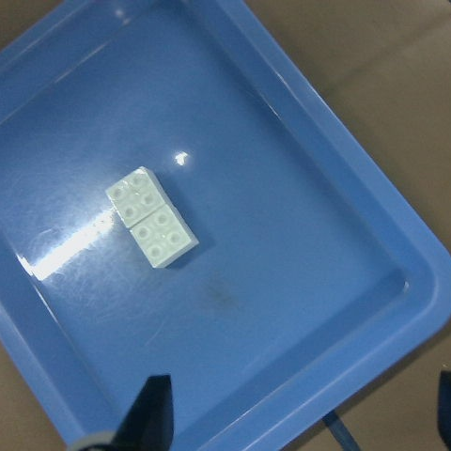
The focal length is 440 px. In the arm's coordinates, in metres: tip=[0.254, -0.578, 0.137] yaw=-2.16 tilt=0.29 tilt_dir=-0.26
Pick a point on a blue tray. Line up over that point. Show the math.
Blue tray: pixel (316, 279)
Where the gripper would land: (309, 342)
Gap right in the image ~ 0.005 m
Gap up in the image ~ 0.042 m
Image right, in the arm's axes = (cos(yaw), sin(yaw)) = (cos(-2.16), sin(-2.16)) = (-0.556, -0.831)
Image up, in the arm's axes = (-sin(yaw), cos(yaw)) = (0.831, -0.556)
Move = gap right * image right + gap up * image up = 0.005 * (-0.556, -0.831) + 0.042 * (0.831, -0.556) = (0.032, -0.028) m
Goal = tip + move = (0.254, -0.578) + (0.032, -0.028) = (0.286, -0.606) m
Length of the move = sqrt(0.032**2 + (-0.028)**2) = 0.043 m
Lined up already (within 0.02 m)? 0.043 >= 0.02, so no
